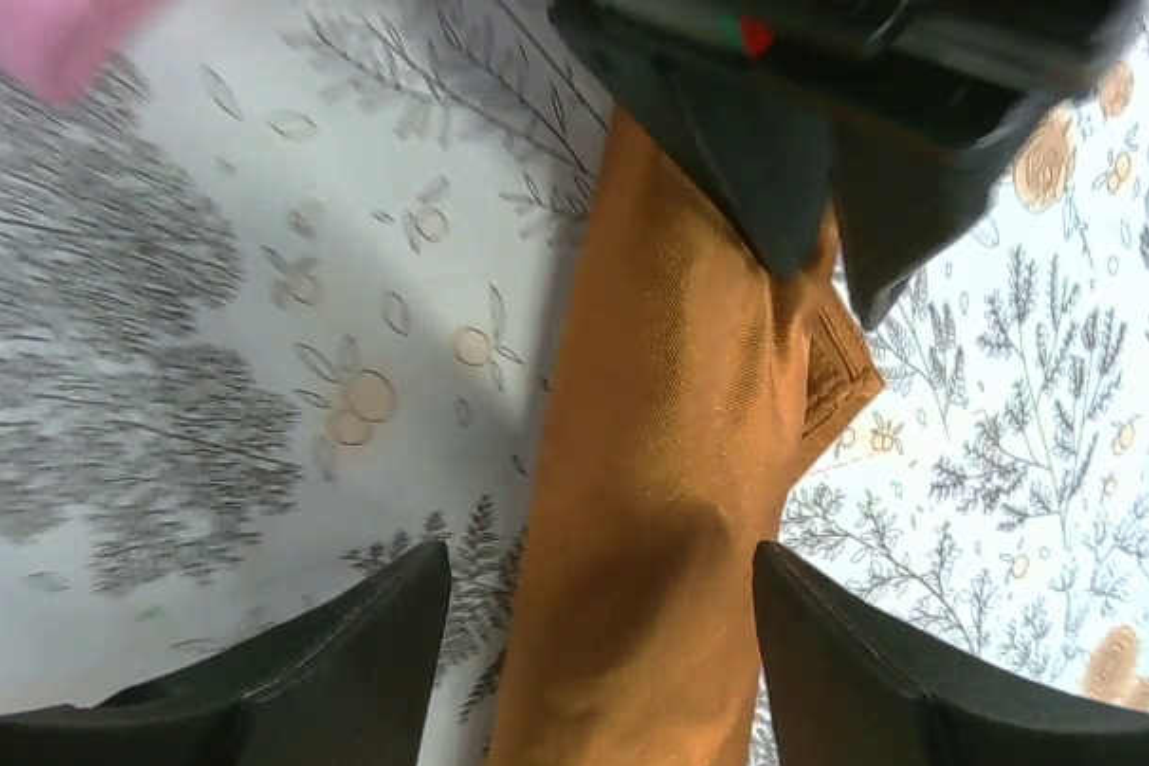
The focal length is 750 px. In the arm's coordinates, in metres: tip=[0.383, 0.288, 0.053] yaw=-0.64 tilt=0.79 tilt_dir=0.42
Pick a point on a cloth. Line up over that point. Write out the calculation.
Cloth: at (700, 397)
Spot straight below the gripper: (592, 554)
Error right in the image ≈ 0.023 m
Error up in the image ≈ 0.032 m
Image right, in the arm's axes = (cos(yaw), sin(yaw)) = (cos(-0.64), sin(-0.64)) = (0.802, -0.597)
Image up, in the arm's axes = (-sin(yaw), cos(yaw)) = (0.597, 0.802)
Move = error right * image right + error up * image up = 0.023 * (0.802, -0.597) + 0.032 * (0.597, 0.802) = (0.038, 0.012) m
Target = tip + move = (0.383, 0.288) + (0.038, 0.012) = (0.421, 0.300) m
Length of the move = sqrt(0.038^2 + 0.012^2) = 0.040 m
Lined up already (within 0.02 m)? 0.040 >= 0.02, so no
